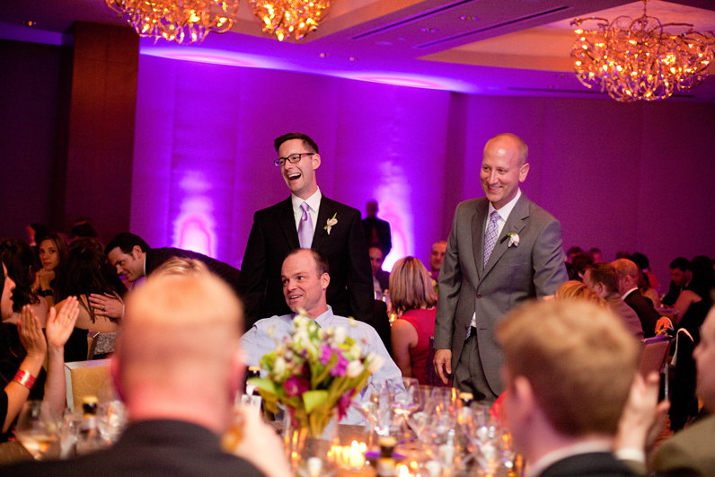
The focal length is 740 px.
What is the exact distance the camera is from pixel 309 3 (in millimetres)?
6176

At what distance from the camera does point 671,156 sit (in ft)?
40.2

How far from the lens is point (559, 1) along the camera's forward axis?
6797 mm

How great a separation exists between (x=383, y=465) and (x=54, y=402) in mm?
1660

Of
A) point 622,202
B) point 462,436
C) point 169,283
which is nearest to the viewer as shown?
point 169,283

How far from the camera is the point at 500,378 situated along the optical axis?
338 centimetres

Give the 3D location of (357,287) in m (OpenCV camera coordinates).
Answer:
(0.00, 0.25, 3.78)

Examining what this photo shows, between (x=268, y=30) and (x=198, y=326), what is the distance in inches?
219

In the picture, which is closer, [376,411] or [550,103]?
[376,411]

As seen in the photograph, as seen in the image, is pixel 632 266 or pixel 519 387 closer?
pixel 519 387

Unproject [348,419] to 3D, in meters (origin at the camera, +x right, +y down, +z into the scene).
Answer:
(-0.03, 0.72, 2.97)

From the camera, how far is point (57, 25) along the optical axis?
9.10m

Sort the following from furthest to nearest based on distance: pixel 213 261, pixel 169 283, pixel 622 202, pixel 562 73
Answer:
pixel 622 202 > pixel 562 73 > pixel 213 261 > pixel 169 283

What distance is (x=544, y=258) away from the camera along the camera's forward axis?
11.1 ft

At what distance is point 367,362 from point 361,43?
7635mm

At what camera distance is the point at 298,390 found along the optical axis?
6.71ft

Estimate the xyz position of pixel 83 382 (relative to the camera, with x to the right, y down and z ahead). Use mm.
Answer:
(-1050, 552, 2852)

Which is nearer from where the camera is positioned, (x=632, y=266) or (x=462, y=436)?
(x=462, y=436)

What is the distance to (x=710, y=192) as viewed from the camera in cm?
1215

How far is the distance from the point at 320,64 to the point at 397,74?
4.22ft

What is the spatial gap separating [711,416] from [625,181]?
37.7 feet

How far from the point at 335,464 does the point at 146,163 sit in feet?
31.2

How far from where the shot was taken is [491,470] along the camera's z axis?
2.01m
